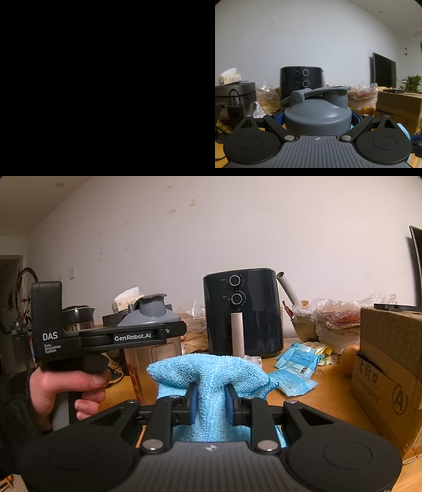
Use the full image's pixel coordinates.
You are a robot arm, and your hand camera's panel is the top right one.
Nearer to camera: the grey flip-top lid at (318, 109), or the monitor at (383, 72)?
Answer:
That's the grey flip-top lid.
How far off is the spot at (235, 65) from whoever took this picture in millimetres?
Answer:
The depth is 684 mm.
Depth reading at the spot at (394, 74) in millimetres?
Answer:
It's about 1539 mm away.
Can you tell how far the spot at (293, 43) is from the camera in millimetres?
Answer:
The depth is 899 mm.
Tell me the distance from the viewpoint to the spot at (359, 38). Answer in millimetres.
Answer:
It's 1232 mm away.
